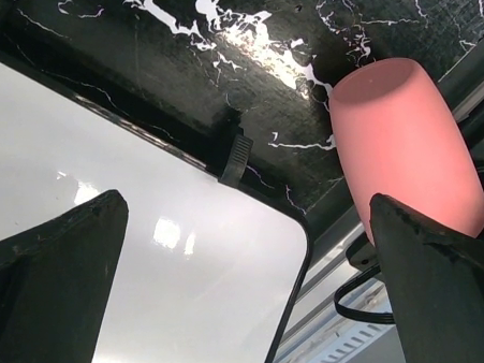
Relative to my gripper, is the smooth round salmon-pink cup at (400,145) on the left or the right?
Right.
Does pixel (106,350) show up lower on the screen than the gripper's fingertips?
Yes.
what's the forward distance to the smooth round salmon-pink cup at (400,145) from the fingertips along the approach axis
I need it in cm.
The smooth round salmon-pink cup at (400,145): 5.8 cm.
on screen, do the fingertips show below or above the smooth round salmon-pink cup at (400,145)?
The fingertips appear below the smooth round salmon-pink cup at (400,145) in the picture.
